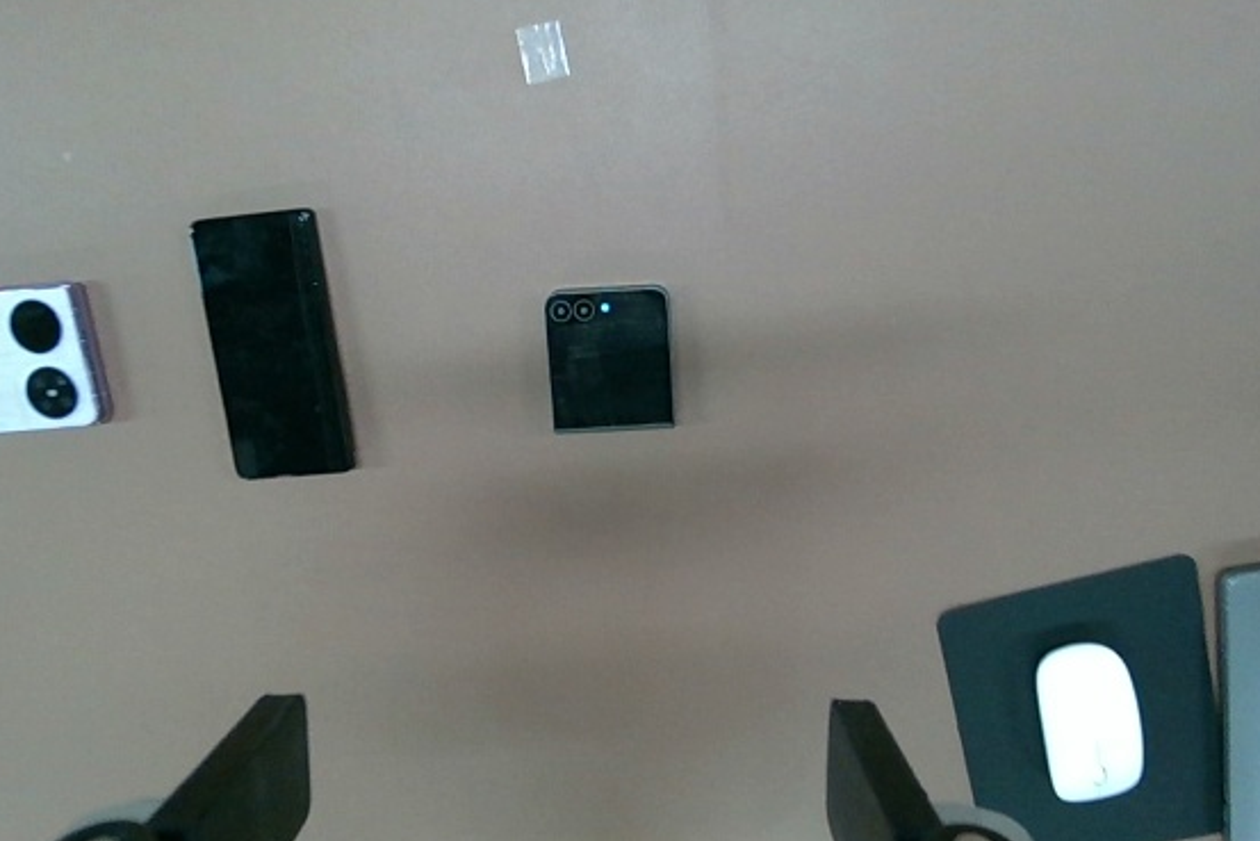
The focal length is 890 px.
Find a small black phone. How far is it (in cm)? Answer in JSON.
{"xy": [263, 272], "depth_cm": 50.8}
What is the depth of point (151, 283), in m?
0.521
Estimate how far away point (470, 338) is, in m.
0.522
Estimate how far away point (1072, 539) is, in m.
0.539
